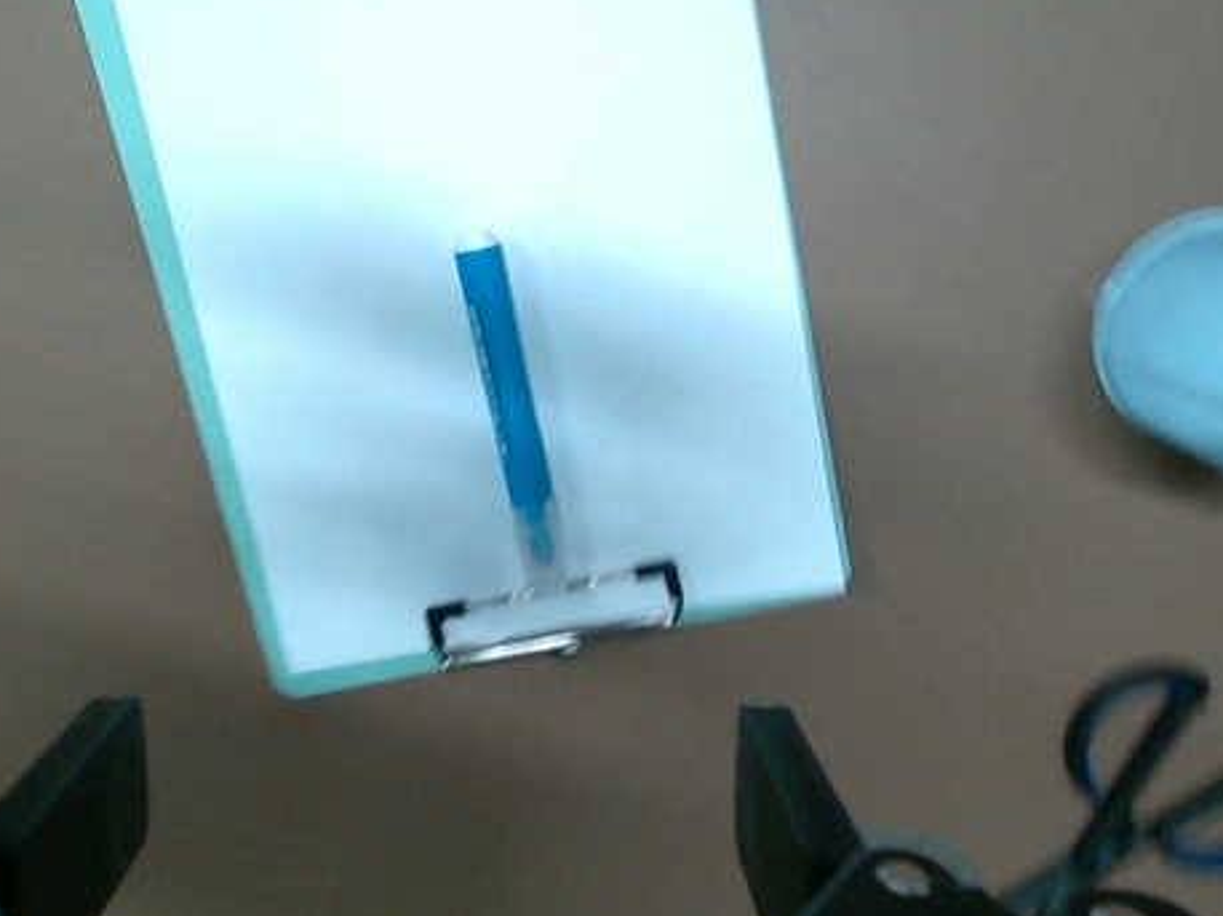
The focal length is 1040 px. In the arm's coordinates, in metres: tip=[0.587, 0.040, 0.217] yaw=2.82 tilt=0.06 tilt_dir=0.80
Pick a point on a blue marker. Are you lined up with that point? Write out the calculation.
Blue marker: pixel (479, 257)
Where the gripper would land: (498, 427)
Offset right in the image ≈ -0.005 m
Offset up in the image ≈ 0.059 m
Image right, in the arm's axes = (cos(yaw), sin(yaw)) = (cos(2.82), sin(2.82)) = (-0.949, 0.316)
Image up, in the arm's axes = (-sin(yaw), cos(yaw)) = (-0.316, -0.949)
Move = offset right · image right + offset up · image up = -0.005 · (-0.949, 0.316) + 0.059 · (-0.316, -0.949) = (-0.014, -0.058) m
New position = tip + move = (0.587, 0.040) + (-0.014, -0.058) = (0.573, -0.018) m
Distance to move = √((-0.014)² + (-0.058)²) = 0.060 m
Lined up (within 0.02 m)? 0.060 ≥ 0.02, so no
